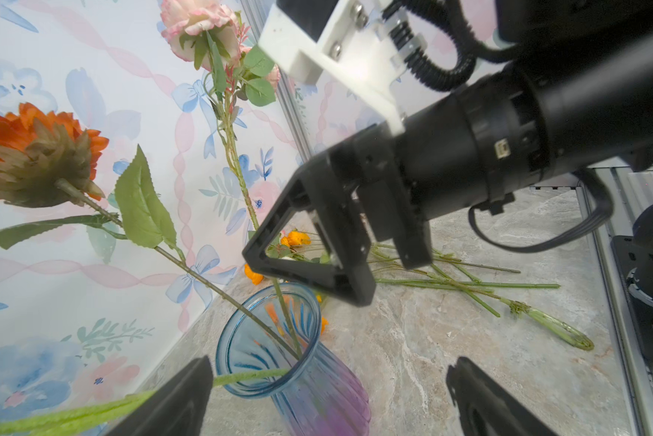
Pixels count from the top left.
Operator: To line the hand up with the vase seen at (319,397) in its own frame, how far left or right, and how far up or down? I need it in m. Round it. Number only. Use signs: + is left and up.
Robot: [0.01, -0.17]
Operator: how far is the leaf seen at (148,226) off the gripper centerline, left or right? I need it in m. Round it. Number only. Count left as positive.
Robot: 0.16
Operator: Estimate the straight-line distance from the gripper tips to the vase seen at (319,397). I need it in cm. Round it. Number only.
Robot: 19
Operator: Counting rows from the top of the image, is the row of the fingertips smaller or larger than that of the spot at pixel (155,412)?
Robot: Smaller.
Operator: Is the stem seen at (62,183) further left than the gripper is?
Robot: Yes.
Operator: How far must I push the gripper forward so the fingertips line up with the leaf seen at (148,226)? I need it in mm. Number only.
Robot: 146
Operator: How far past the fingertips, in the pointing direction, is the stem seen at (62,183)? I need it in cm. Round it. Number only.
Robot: 15
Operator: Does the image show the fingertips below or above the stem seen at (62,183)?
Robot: Below.
